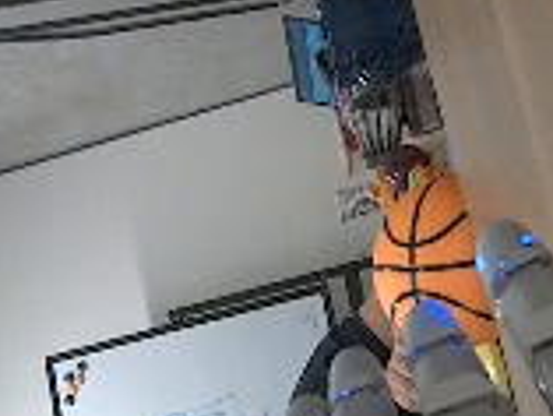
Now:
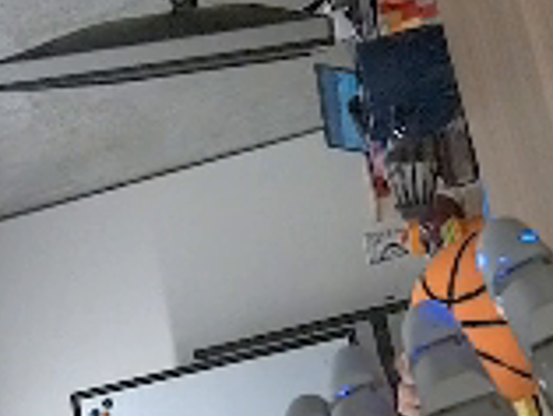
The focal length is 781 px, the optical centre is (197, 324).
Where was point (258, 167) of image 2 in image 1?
[228, 124]
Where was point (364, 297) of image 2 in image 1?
[335, 254]
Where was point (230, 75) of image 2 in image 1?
[196, 29]
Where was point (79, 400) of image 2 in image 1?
[53, 363]
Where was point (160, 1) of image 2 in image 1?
out of view
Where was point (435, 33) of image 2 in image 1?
out of view
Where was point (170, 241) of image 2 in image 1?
[142, 201]
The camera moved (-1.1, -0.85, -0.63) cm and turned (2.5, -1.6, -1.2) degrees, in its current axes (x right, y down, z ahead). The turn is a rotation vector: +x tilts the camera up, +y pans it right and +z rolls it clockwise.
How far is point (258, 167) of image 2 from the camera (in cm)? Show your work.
Same point in image 1: (228, 124)
Lens distortion: small, but non-square pixels can throw off triangulation
Depth ~ 240.5 cm
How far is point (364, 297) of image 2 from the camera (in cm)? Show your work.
Same point in image 1: (335, 254)
Lens distortion: small
Corrected for the turn = (335, 254) rotated by (-2.5, 1.6, 1.2) degrees = (358, 291)
Disparity in x = 358 - 364 = -6 px, too small to triangulate
Depth ~ 228.1 cm
